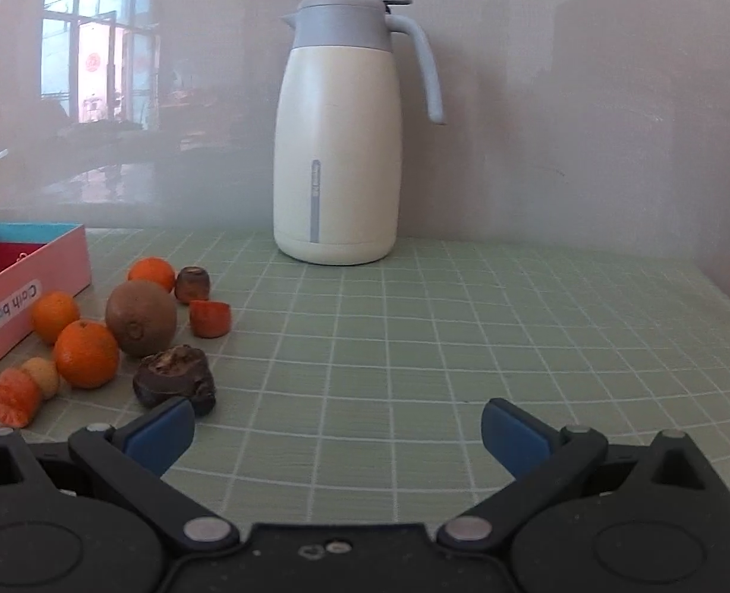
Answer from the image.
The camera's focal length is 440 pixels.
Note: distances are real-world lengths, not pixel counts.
The Euclidean distance from the point at <365, 411> to the point at <436, 584> measures 191 millimeters.
The z-distance from the camera to the point at <501, 127> is 486 millimeters.
The point at <484, 166> lies at roughly 505 millimeters from the camera.
The depth offset of the point at <365, 411> relative to the point at <436, 584> is 189 millimeters.
The camera is separated from the point at <686, 372> by 274 millimeters.
The depth at the point at <289, 468> is 192 millimeters.
